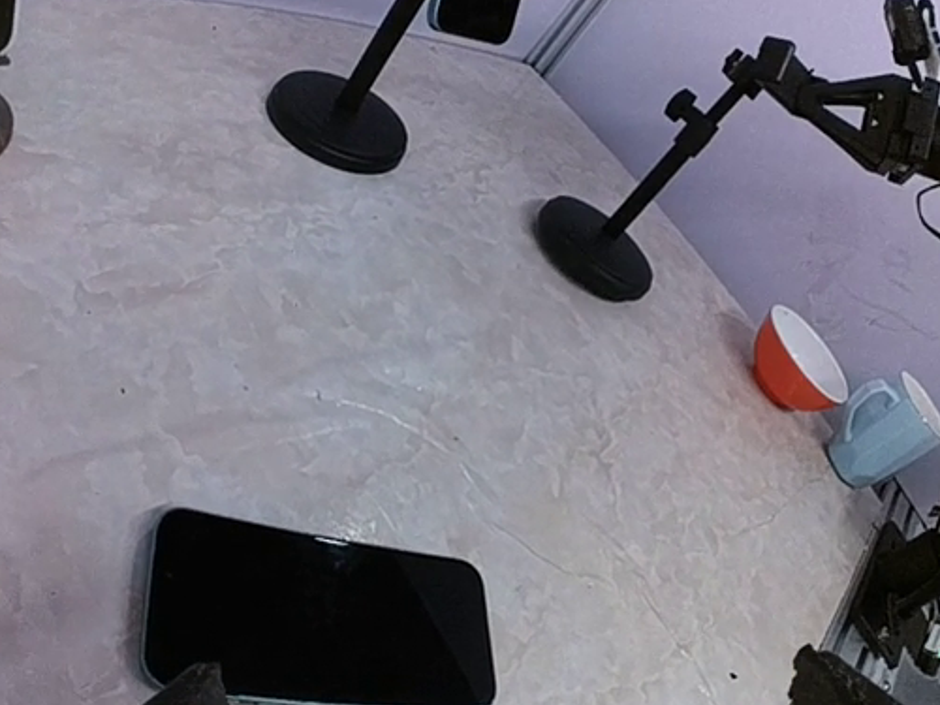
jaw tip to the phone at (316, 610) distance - 0.168m
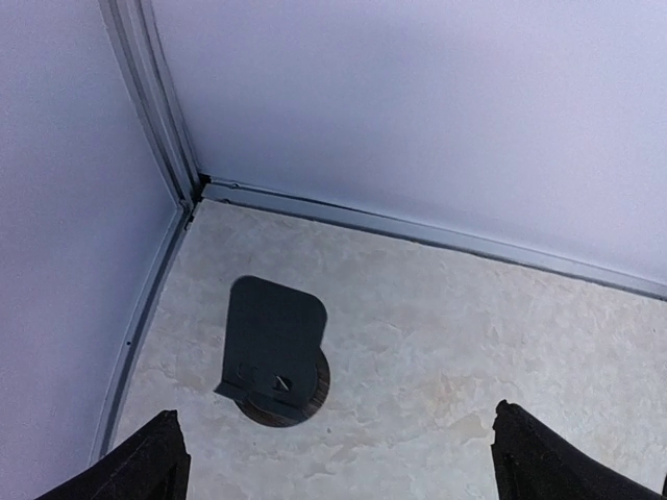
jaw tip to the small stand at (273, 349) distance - 0.160m
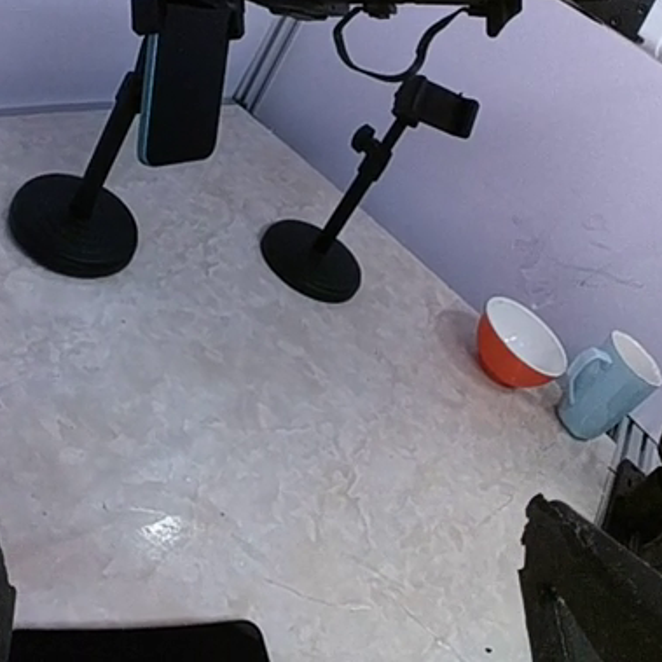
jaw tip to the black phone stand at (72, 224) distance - 0.438m
